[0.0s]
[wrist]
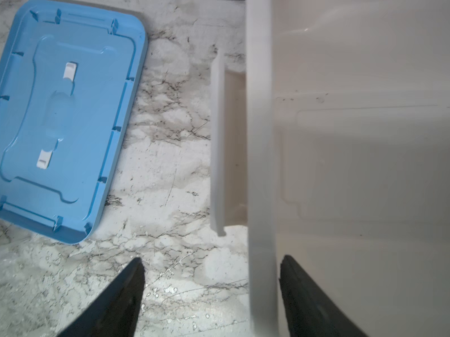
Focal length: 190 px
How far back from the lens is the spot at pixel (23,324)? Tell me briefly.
It's 10.7 inches away.

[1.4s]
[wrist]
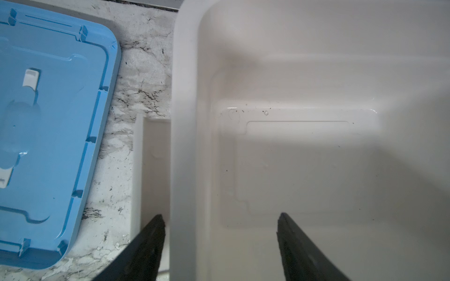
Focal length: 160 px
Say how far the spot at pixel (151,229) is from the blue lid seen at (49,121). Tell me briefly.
The distance is about 10.7 inches.

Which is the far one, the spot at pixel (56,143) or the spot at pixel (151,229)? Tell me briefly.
The spot at pixel (56,143) is further away.

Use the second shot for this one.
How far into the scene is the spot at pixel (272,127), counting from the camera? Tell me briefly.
9.6 inches, roughly.

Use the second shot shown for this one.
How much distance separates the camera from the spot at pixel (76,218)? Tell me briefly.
Maybe 8.6 inches.

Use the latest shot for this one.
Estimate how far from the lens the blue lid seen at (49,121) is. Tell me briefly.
9.2 inches, roughly.

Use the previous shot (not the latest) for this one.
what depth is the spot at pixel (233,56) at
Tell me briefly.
Its depth is about 10.8 inches.

